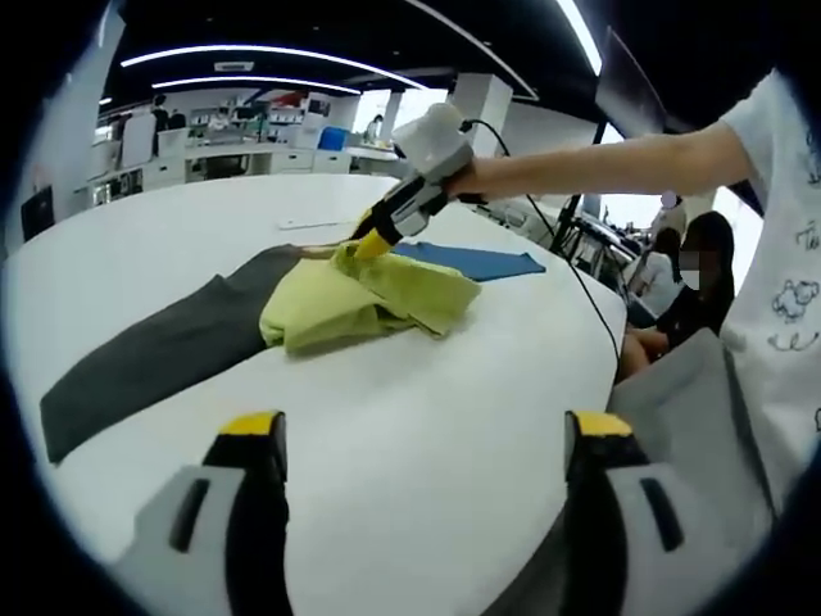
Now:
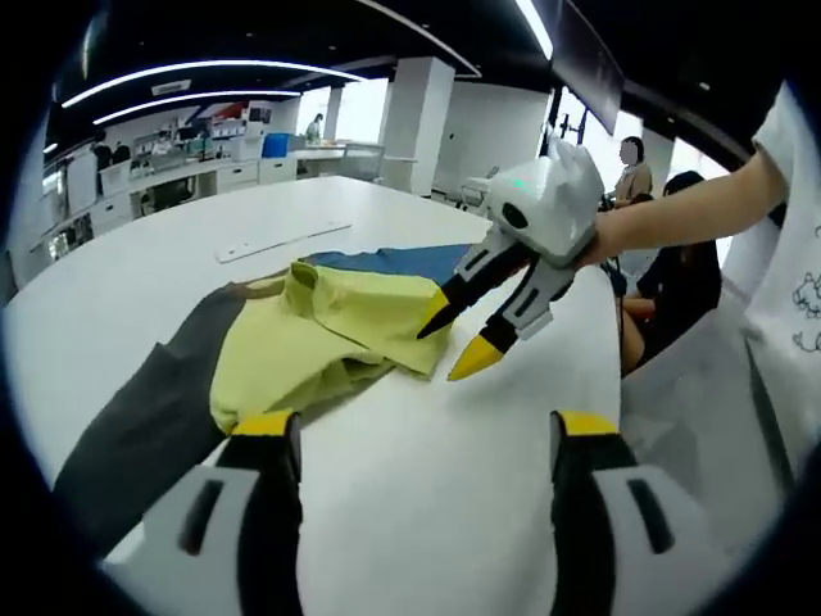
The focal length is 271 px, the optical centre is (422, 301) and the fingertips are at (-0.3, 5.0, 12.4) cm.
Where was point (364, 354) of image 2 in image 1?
[394, 307]
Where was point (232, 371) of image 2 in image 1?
[283, 301]
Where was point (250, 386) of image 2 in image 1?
[297, 313]
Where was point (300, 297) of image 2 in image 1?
[346, 262]
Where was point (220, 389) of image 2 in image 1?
[270, 312]
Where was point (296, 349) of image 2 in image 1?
[340, 294]
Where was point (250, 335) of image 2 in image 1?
[302, 281]
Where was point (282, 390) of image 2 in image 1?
[325, 317]
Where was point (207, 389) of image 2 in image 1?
[259, 311]
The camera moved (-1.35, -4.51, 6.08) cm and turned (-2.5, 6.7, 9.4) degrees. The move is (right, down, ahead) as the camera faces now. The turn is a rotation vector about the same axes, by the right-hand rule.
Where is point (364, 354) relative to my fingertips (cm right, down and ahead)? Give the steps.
In image 1: (394, 307)
Lens distortion: small
With the camera's turn undone = (394, 307) rotated by (2.5, -6.7, -9.4) degrees = (362, 302)
Disparity in y = 302 - 354 = -52 px
Pixels from centre = 302 - 301 = 1 px
Depth = (focal length * move down - pixels from centre * move ahead) / disparity = (271 * (-4.51) - 1 * 6.08) / (-52) = (-1222.21 - 6.08) / (-52) = -1228.29 / (-52) = 23.6 cm
Right of the camera ≈ -5.2 cm
Down from the camera ≈ 4.8 cm
From the fingertips = (right, down, depth) - fingertips = (-5.2, 4.8, 23.6) - (-0.3, 5.0, 12.4) = (-4.9, -0.2, 11.2) cm
Between the fingers? no
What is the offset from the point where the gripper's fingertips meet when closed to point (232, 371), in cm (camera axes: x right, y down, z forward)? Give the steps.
In image 1: (283, 301)
Lens distortion: too large to triangulate
Depth by eye ≈ 19.4 cm
Right of the camera ≈ -17.0 cm
Down from the camera ≈ 6.3 cm
From the fingertips = (right, down, depth) - fingertips = (-17.0, 6.3, 19.4) - (-0.3, 5.0, 12.4) = (-16.7, 1.3, 7.0) cm
Between the fingers? no
